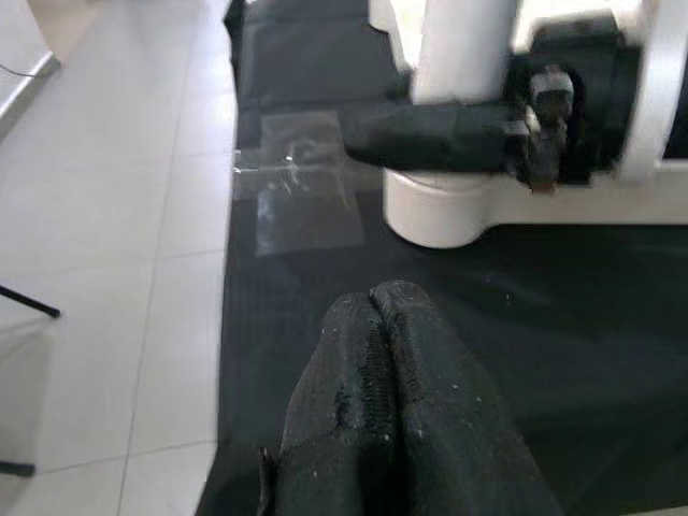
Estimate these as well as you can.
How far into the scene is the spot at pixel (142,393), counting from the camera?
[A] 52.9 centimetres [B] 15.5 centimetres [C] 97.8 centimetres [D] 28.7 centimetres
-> [C] 97.8 centimetres
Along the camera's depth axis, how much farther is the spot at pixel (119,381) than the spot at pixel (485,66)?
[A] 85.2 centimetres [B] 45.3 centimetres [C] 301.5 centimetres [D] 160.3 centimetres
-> [A] 85.2 centimetres
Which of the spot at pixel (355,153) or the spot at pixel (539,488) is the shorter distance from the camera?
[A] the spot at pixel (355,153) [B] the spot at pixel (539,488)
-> [B] the spot at pixel (539,488)
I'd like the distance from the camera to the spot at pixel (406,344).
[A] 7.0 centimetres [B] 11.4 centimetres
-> [A] 7.0 centimetres
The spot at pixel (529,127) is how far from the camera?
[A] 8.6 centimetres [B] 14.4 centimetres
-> [B] 14.4 centimetres
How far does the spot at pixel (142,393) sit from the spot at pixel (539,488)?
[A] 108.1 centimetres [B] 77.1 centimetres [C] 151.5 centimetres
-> [A] 108.1 centimetres
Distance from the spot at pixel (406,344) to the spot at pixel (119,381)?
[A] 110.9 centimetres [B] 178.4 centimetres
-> [A] 110.9 centimetres
